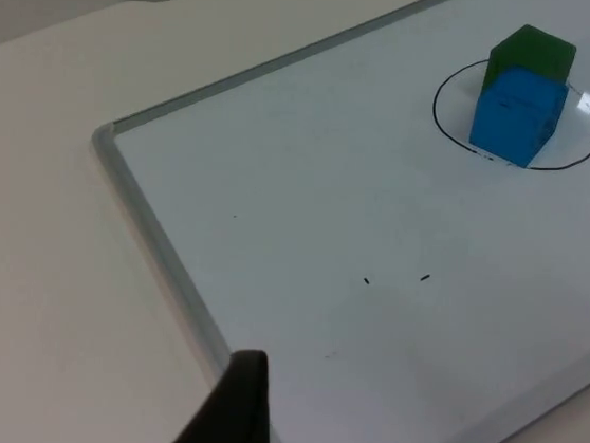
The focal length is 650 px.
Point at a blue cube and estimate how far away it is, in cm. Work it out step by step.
Position in the image: (518, 111)
Edges: (499, 157), (533, 73)
Size in the image = √((533 - 499)² + (157 - 73)²) = 91 px
Physical size ≈ 6.7 cm
Distance = focal length · physical size / size in the image = 650 · 6.7 / 91 = 47.9 cm
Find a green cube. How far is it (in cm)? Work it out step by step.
Position in the image: (532, 50)
Edges: (490, 59), (575, 51)
Size in the image = √((575 - 490)² + (59 - 51)²) = 85 px
Physical size ≈ 6.6 cm
Distance = focal length · physical size / size in the image = 650 · 6.6 / 85 = 50.5 cm
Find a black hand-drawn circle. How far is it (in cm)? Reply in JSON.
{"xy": [572, 164], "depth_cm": 51.2}
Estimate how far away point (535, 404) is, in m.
0.39
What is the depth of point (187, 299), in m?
0.46
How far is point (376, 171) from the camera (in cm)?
52.1
